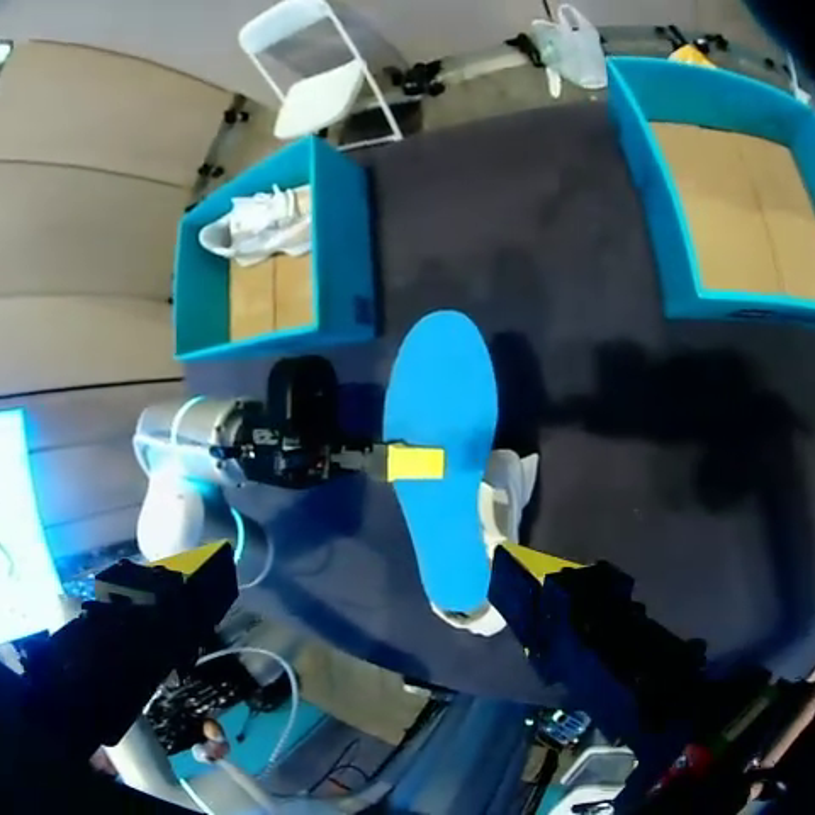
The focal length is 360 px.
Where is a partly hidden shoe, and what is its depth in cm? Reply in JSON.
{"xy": [510, 493], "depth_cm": 36.0}
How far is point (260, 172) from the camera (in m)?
0.46
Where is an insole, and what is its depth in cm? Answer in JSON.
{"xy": [442, 410], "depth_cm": 26.0}
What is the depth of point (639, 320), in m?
0.33
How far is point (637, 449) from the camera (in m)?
0.35
